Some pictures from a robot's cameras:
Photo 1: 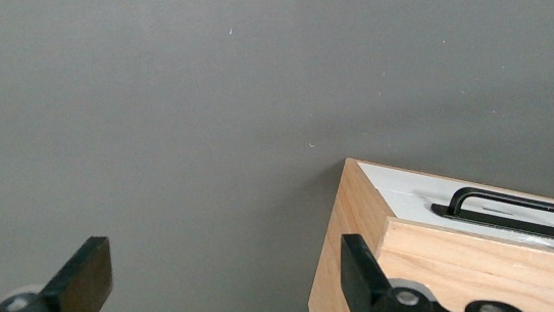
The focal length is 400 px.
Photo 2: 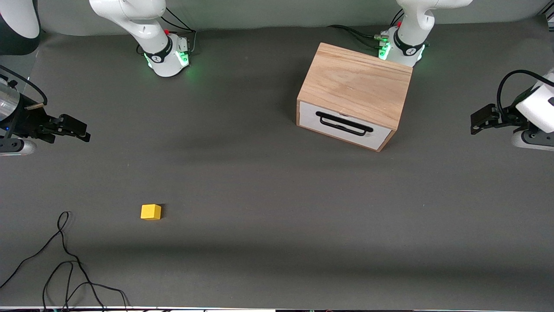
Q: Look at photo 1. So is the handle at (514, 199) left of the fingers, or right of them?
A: right
